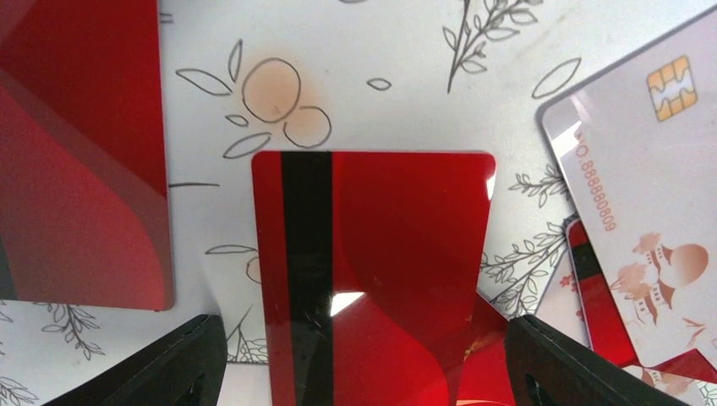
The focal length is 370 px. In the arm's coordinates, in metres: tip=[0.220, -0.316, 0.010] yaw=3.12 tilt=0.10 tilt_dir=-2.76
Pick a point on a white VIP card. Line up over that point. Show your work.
White VIP card: at (631, 124)
Spot straight below the gripper: (366, 326)
Offset right in the image: about 0.059 m
Offset up in the image: about 0.052 m
Image right, in the arm's axes = (cos(yaw), sin(yaw)) = (cos(3.12), sin(3.12)) = (-1.000, 0.022)
Image up, in the arm's axes = (-sin(yaw), cos(yaw)) = (-0.022, -1.000)
Move = offset right * image right + offset up * image up = 0.059 * (-1.000, 0.022) + 0.052 * (-0.022, -1.000) = (-0.060, -0.051) m
New position = tip + move = (0.220, -0.316) + (-0.060, -0.051) = (0.160, -0.367) m
Length of the move = sqrt((-0.060)^2 + (-0.051)^2) = 0.079 m
Lined up already (within 0.02 m)? 0.079 >= 0.02, so no
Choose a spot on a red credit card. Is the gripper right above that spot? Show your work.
Red credit card: at (610, 344)
Spot straight below the gripper: (366, 326)
Offset right in the image: about 0.070 m
Offset up in the image: about -0.010 m
Image right, in the arm's axes = (cos(yaw), sin(yaw)) = (cos(3.12), sin(3.12)) = (-1.000, 0.022)
Image up, in the arm's axes = (-sin(yaw), cos(yaw)) = (-0.022, -1.000)
Move = offset right * image right + offset up * image up = 0.070 * (-1.000, 0.022) + (-0.010) * (-0.022, -1.000) = (-0.070, 0.012) m
New position = tip + move = (0.220, -0.316) + (-0.070, 0.012) = (0.150, -0.304) m
Length of the move = sqrt((-0.070)^2 + 0.012^2) = 0.071 m
Lined up (within 0.02 m)? 0.071 >= 0.02, so no
